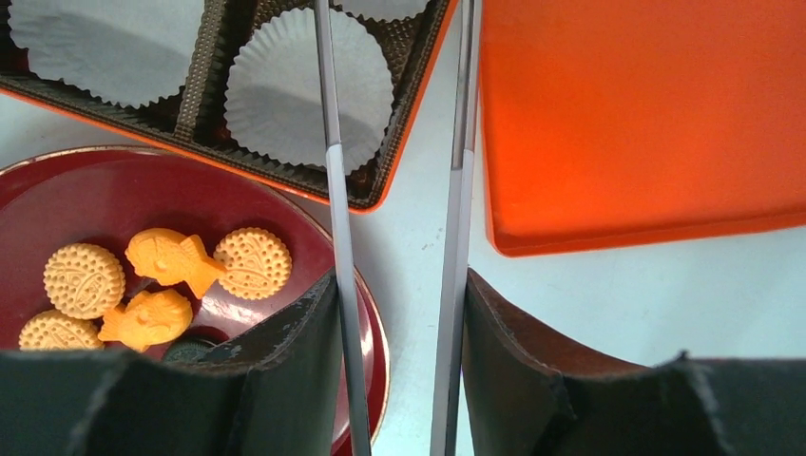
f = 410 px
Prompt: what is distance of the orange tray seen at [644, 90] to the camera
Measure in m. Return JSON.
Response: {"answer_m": 0.266}

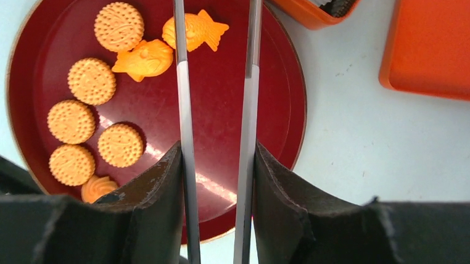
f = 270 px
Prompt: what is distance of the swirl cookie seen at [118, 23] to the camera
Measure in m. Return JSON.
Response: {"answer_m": 0.256}

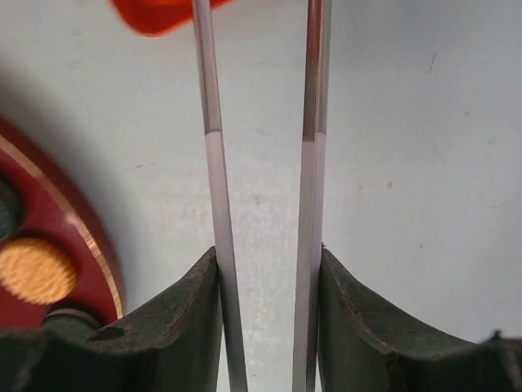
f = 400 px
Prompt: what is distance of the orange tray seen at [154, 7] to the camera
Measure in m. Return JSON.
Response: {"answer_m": 0.185}

